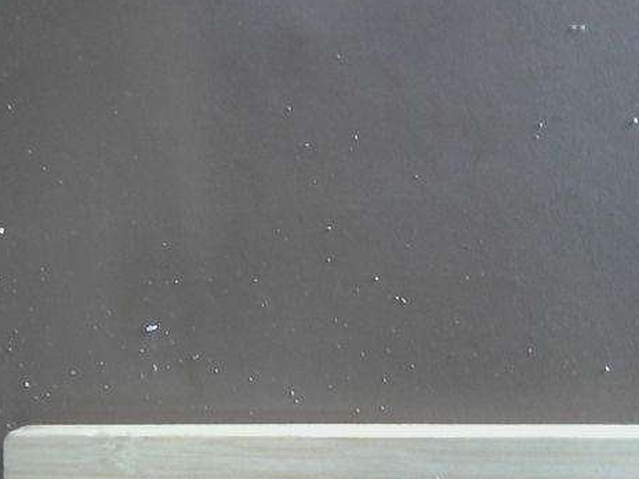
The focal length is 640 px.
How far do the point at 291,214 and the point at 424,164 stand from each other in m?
0.057

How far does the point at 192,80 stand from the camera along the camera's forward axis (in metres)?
0.272

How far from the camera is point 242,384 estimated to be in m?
0.263

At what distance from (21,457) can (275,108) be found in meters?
0.179

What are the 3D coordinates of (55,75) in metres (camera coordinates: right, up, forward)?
(-0.116, 0.072, 0.277)

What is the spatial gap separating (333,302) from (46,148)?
0.143 meters

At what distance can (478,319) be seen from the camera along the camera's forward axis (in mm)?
258

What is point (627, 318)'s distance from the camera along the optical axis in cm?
25.3

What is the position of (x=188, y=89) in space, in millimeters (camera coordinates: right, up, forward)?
(-56, 64, 272)

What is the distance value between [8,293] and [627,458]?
0.258 meters

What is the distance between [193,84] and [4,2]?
96mm

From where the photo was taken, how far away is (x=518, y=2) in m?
0.263

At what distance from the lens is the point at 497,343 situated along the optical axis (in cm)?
25.6

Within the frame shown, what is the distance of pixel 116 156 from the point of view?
0.895 ft

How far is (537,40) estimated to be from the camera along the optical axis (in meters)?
0.262

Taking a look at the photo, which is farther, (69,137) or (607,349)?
(69,137)

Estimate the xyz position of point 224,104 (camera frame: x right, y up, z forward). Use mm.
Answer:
(-40, 57, 270)

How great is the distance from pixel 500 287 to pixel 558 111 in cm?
7.3

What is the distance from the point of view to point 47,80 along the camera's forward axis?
0.277 metres
